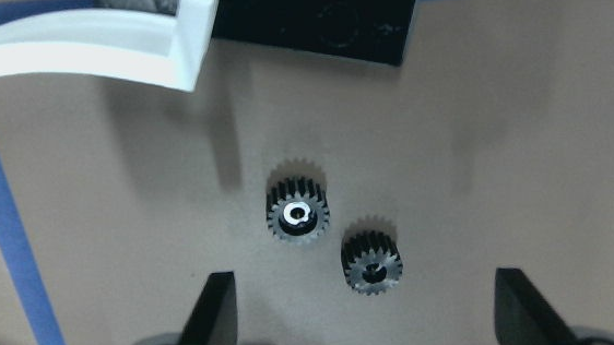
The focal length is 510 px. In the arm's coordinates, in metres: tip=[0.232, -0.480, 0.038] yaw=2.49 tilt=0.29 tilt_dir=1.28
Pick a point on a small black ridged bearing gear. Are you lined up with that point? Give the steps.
Small black ridged bearing gear: at (295, 205)
Spot straight below the gripper: (344, 213)
Gap right in the image ≈ -0.020 m
Gap up in the image ≈ 0.010 m
Image right, in the arm's axes = (cos(yaw), sin(yaw)) = (cos(2.49), sin(2.49)) = (-0.795, 0.606)
Image up, in the arm's axes = (-sin(yaw), cos(yaw)) = (-0.606, -0.795)
Move = gap right × image right + gap up × image up = -0.020 × (-0.795, 0.606) + 0.010 × (-0.606, -0.795) = (0.010, -0.020) m
Goal = tip + move = (0.232, -0.480) + (0.010, -0.020) = (0.242, -0.500) m
Length of the move = √(0.010² + (-0.020)²) = 0.022 m
Lined up (within 0.02 m)? 0.022 ≥ 0.02, so no
